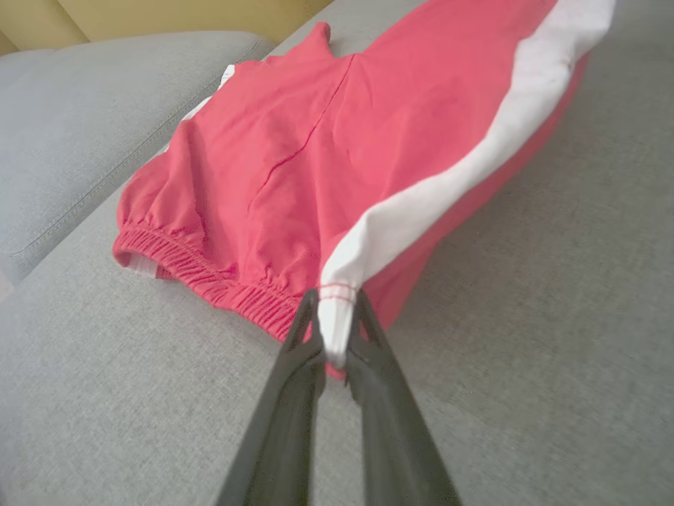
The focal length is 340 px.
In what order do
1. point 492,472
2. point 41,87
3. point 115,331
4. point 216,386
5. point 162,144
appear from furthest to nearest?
point 41,87
point 162,144
point 115,331
point 216,386
point 492,472

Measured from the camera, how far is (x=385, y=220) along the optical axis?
0.108m

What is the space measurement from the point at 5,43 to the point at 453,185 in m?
2.791

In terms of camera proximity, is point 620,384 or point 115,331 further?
point 115,331

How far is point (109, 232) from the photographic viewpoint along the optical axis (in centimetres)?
28.8

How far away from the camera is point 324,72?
269 mm

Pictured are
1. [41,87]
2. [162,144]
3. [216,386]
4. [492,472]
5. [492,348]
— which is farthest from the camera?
[41,87]

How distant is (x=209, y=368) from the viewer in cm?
17.3

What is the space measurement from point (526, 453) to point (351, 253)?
0.105 metres

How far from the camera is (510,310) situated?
0.501 feet

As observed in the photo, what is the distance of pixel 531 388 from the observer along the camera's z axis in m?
0.135

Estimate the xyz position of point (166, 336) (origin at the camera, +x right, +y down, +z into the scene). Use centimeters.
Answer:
(-9.8, 4.8, 19.3)

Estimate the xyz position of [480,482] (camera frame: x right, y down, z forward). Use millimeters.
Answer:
(54, 86, 123)

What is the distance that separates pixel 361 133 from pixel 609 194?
13.5 centimetres

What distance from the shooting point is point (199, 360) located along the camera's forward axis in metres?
0.177

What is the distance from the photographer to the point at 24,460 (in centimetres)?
17.5

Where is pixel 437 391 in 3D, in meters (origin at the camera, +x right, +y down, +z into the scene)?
(0.042, 0.058, 0.142)

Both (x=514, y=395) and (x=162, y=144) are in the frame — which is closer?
(x=514, y=395)

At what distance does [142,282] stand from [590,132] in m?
0.289

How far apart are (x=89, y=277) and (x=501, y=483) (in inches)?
11.35

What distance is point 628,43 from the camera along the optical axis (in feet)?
0.754

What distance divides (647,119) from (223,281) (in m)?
0.252

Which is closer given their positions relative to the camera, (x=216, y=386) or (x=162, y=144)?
(x=216, y=386)
